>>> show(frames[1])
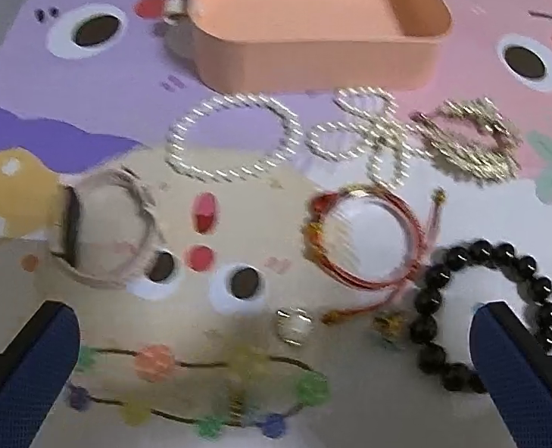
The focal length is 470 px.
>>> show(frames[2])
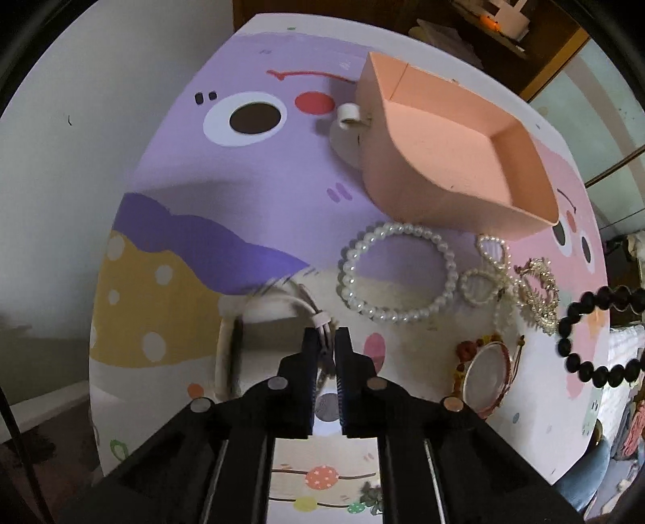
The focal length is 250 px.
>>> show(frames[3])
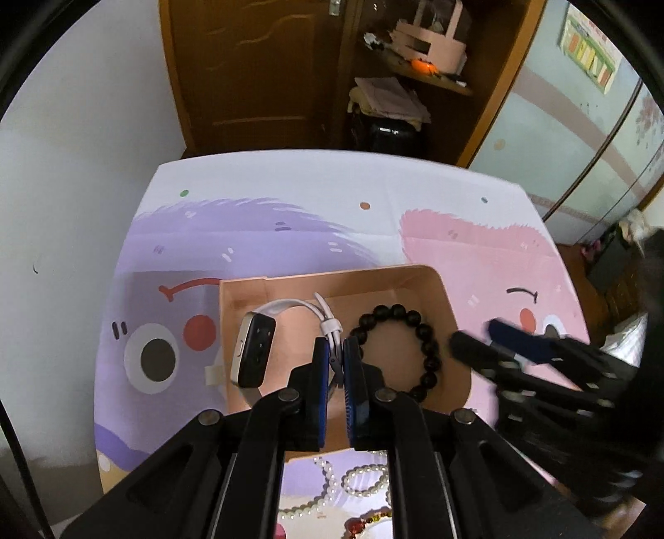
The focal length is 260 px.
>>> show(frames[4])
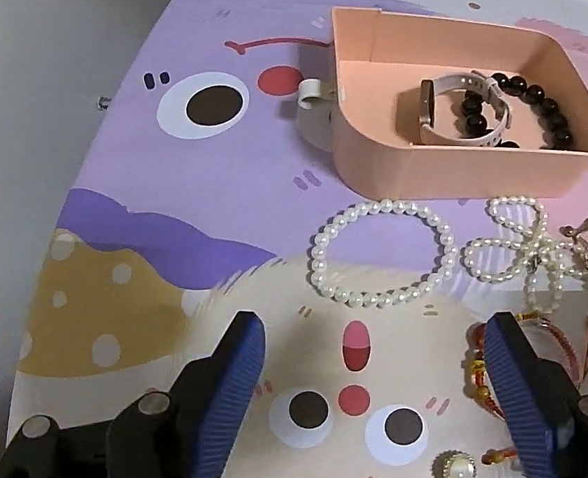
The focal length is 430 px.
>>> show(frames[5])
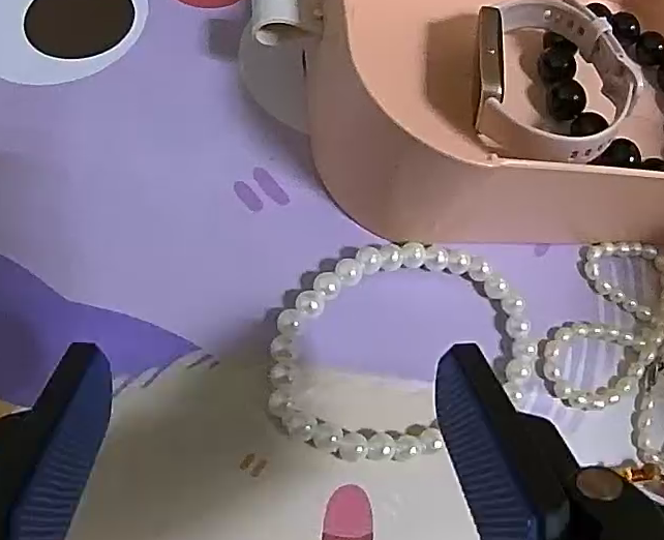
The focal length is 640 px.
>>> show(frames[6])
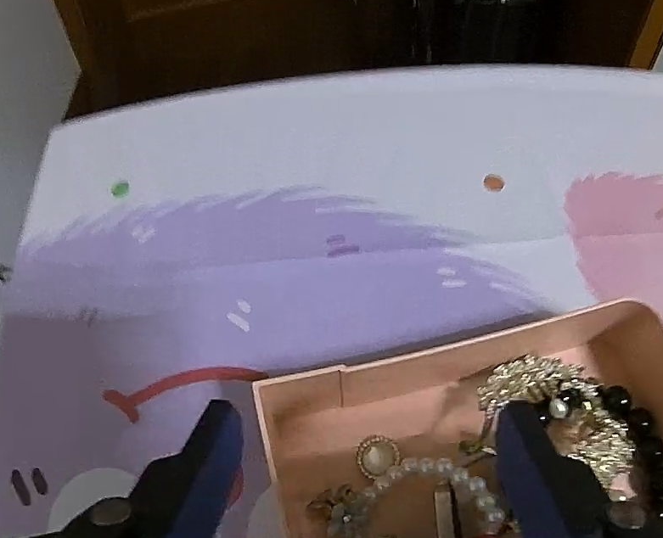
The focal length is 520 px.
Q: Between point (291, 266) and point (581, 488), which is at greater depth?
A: Point (291, 266)
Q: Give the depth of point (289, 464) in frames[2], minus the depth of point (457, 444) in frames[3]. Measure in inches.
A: 2.4 inches
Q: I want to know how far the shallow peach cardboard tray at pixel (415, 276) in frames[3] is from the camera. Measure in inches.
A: 8.6 inches
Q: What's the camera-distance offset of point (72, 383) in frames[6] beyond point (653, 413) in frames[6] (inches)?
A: 1.5 inches
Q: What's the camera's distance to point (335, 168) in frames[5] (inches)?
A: 7.1 inches
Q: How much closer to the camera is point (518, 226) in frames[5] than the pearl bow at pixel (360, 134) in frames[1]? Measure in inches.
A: 4.0 inches
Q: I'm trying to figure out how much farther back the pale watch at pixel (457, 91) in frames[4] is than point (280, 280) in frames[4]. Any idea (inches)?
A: 2.4 inches
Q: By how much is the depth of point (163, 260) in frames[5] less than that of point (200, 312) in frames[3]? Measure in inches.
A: 1.5 inches
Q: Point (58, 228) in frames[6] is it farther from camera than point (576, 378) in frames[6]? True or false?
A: True
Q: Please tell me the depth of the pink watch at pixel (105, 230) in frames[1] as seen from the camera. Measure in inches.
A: 9.8 inches
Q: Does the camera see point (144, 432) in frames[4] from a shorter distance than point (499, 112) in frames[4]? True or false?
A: True
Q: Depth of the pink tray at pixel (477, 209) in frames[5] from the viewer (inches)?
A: 6.7 inches
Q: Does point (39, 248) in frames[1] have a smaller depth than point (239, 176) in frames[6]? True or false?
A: True
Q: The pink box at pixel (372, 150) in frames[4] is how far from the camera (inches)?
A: 8.1 inches
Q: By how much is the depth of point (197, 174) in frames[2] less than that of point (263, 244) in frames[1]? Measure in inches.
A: 4.3 inches
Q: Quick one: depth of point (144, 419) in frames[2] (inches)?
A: 4.1 inches
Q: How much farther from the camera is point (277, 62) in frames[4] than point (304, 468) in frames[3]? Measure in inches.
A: 5.6 inches
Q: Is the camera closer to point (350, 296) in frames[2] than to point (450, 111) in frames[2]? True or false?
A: True
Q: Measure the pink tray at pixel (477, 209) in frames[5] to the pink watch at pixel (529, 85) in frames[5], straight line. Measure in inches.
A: 3.2 inches
